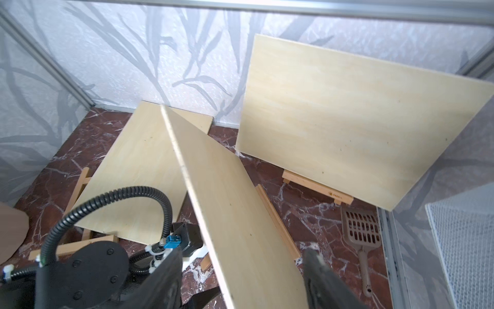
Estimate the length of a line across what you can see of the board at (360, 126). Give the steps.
Actual size ≈ 30.4 cm
Edge pixels: (347, 193), (375, 59)
Apparent size = √((375 - 347)² + (193 - 59)²) = 137 px
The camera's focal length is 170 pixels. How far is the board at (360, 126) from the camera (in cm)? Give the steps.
Depth = focal length · actual size / apparent size = 170 · 30.4 / 137 = 37.7 cm
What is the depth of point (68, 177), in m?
0.597
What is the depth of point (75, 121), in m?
0.749
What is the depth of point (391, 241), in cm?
48.7
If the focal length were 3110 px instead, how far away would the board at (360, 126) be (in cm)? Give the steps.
Depth = focal length · actual size / apparent size = 3110 · 30.4 / 137 = 690.1 cm
